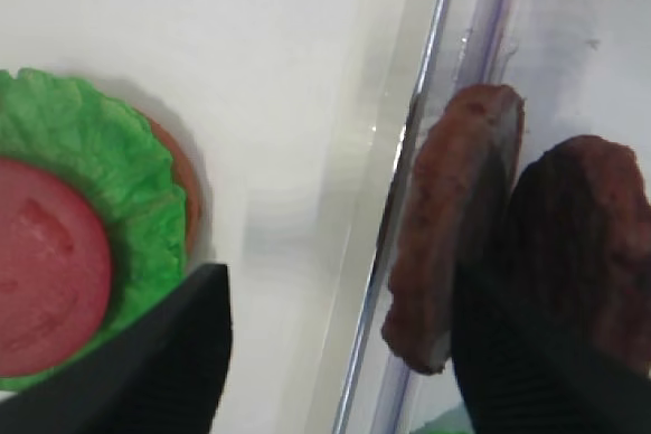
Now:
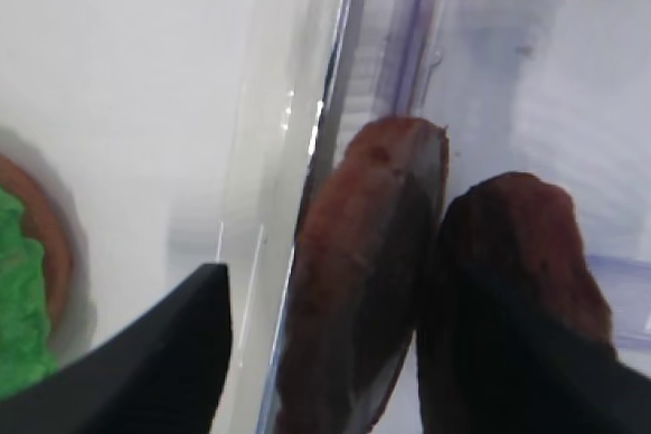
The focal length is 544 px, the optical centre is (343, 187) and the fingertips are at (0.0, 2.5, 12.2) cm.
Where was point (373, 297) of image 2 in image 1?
[470, 221]
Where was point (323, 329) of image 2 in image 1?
[432, 238]
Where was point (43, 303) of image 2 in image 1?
[183, 238]
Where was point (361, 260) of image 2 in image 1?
[465, 184]
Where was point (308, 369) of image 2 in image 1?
[418, 272]
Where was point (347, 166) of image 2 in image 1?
[449, 116]
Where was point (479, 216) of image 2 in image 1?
[552, 173]
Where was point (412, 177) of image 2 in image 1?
[499, 132]
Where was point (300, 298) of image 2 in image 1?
[414, 215]
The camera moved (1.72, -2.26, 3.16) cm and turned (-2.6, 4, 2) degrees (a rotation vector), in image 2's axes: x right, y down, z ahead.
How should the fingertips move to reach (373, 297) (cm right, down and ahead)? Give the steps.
Same point in image 1: (470, 221)
Lens distortion: small
Corrected for the turn = (470, 221) rotated by (2.6, -4, -2) degrees = (431, 192)
Disparity in y = 192 - 297 = -105 px
Pixels from centre = 192 - 187 = 5 px
Depth = (focal length × move down - pixels from centre × move ahead) / disparity = (544 × (-2.26) - 5 × 3.16) / (-105) = (-1229.44 - 15.8) / (-105) = -1245.24 / (-105) = 11.9 cm
Right of the camera = (x - centre x) × depth / focal length = (373 - 343) × 11.9 / 544 = 0.7 cm
Down from the camera = (y - centre y) × depth / focal length = (297 - 187) × 11.9 / 544 = 2.4 cm
Offset = (right, down, depth) - fingertips = (0.7, 2.4, 11.9) - (0.0, 2.5, 12.2) = (0.7, -0.1, -0.3) cm
Between the fingers? yes
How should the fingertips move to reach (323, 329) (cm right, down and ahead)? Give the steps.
Same point in image 1: (432, 238)
Lens distortion: small
Corrected for the turn = (432, 238) rotated by (2.6, -4, -2) degrees = (394, 210)
Disparity in y = 210 - 329 = -119 px
Pixels from centre = 210 - 187 = 23 px
Depth = (focal length × move down - pixels from centre × move ahead) / disparity = (544 × (-2.26) - 23 × 3.16) / (-119) = (-1229.44 - 72.68) / (-119) = -1302.12 / (-119) = 10.9 cm
Right of the camera = (x - centre x) × depth / focal length = (323 - 343) × 10.9 / 544 = -0.4 cm
Down from the camera = (y - centre y) × depth / focal length = (329 - 187) × 10.9 / 544 = 2.8 cm
Offset = (right, down, depth) - fingertips = (-0.4, 2.8, 10.9) - (0.0, 2.5, 12.2) = (-0.4, 0.3, -1.3) cm
Between the fingers? yes
